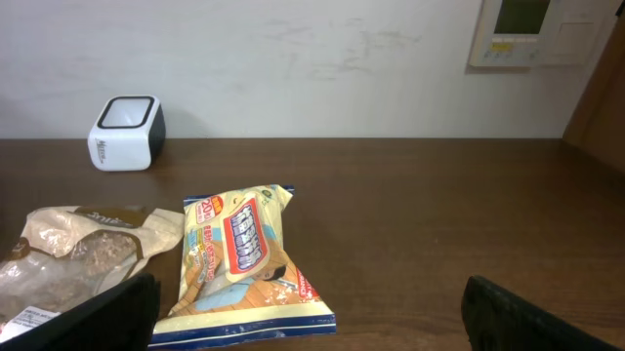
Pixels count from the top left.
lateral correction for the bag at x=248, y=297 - left
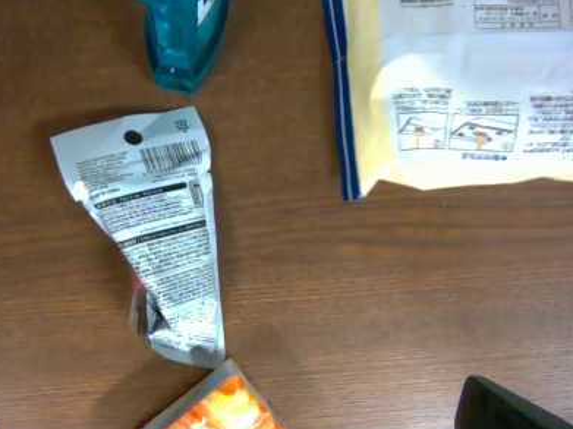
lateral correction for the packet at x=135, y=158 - left
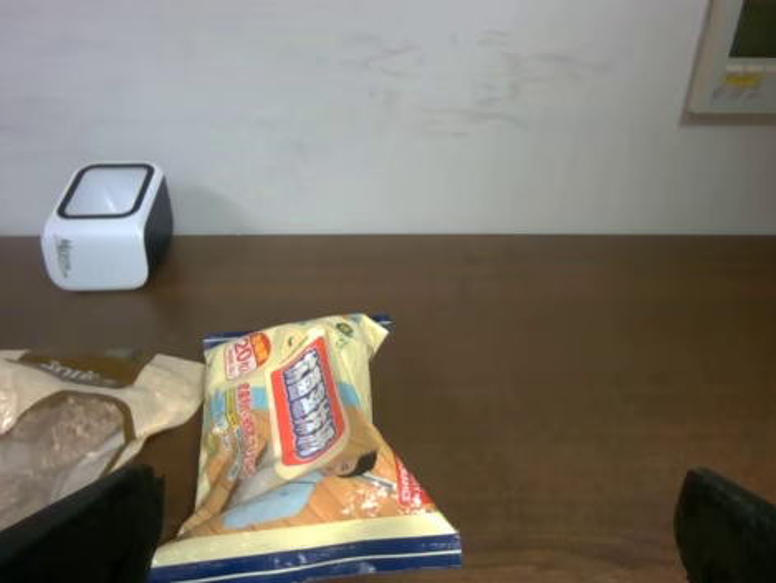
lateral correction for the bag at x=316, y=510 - left
